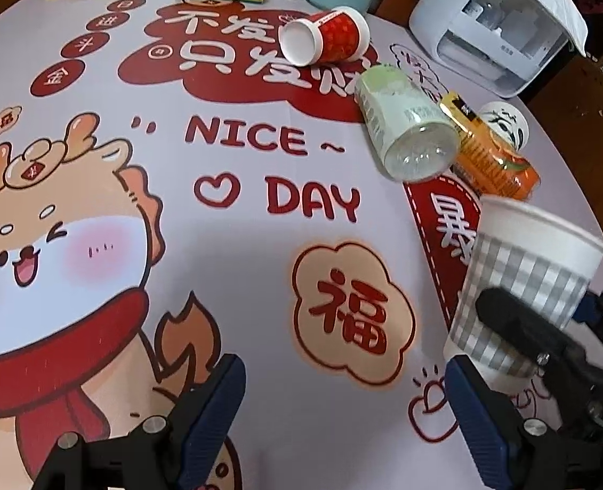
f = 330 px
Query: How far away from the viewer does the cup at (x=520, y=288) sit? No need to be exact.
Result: Somewhere near 12 cm.
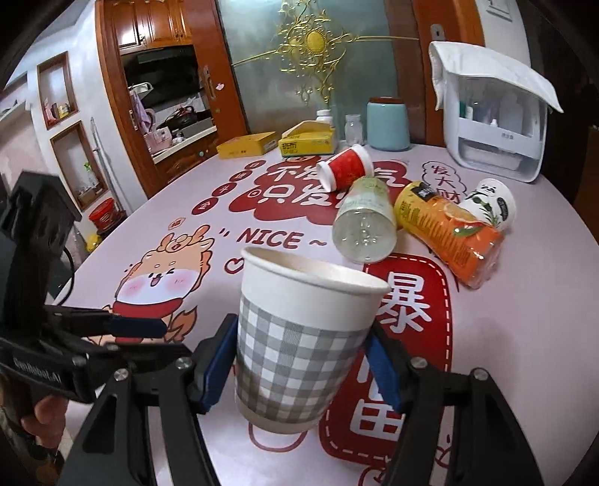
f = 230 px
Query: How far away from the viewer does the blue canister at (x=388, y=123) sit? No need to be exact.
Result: Somewhere near 45 cm.
